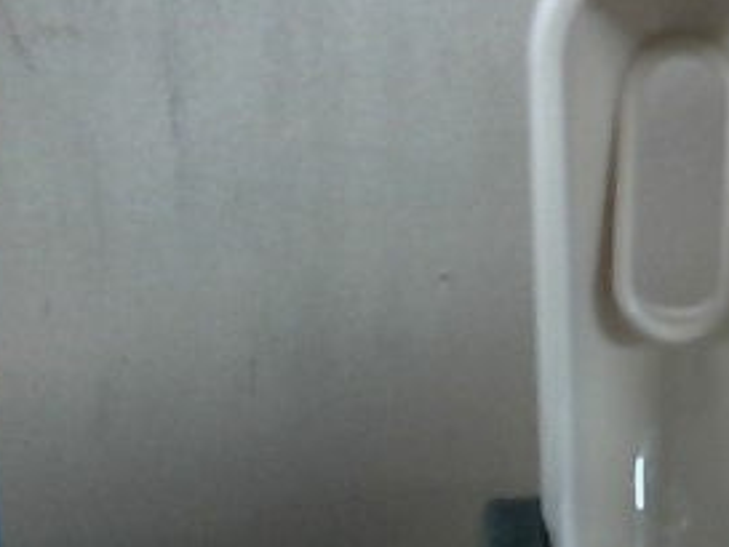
Estimate the depth separation of the surface at (164,286) relative to the surface at (535,526). Use centimetres. Leave out the unit. 10.6
If I'm looking through this camera, how far away is the surface at (495,38)? Use centimetres. Leave out the unit. 22.0
Taking 10cm as the threshold, is the surface at (169,164) beyond it from the camera? Reply YES or NO. YES
Would you say the surface at (361,121) sits under 10cm away from the camera? Reply YES or NO. NO
